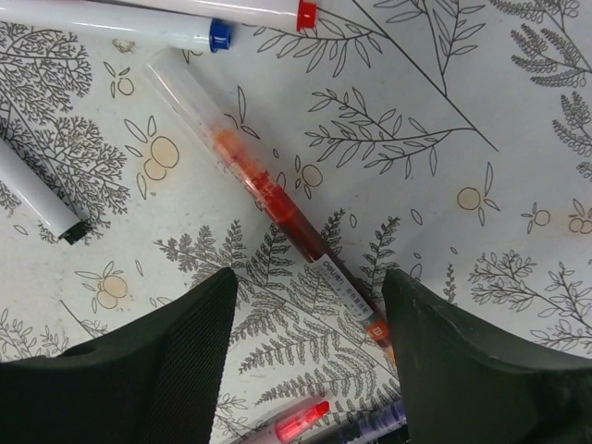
> depth of the spot at [576, 51]
(in centimeters) Just the number.
12.1
> Which one is deeper in the image, the spot at [154, 409] or the spot at [408, 37]?
spot at [408, 37]
> What depth would a depth sensor at the camera report for the spot at [228, 141] in centimeters? Just the number.
13.8
> How far is the spot at [90, 107] from the spot at [455, 300] in centimeters? Just the number.
15.0
> Estimate, in the real 3D scene, the distance from the spot at [154, 409] to the spot at [408, 37]. (in centimeters) Just the number.
12.1
> How far does the spot at [455, 300] lie from the point of view of this shot in centimeters? Just the number.
15.2
> Guess how far the spot at [565, 324] is from the lens. (in centimeters) Just the number.
15.1
